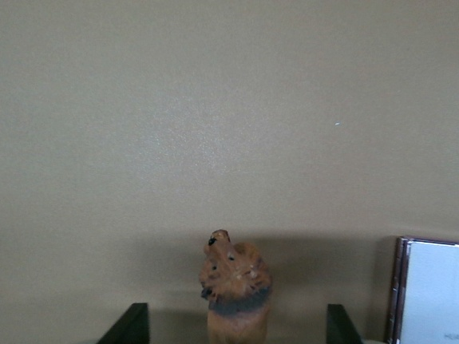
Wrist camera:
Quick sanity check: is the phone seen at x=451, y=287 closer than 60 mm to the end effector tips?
No

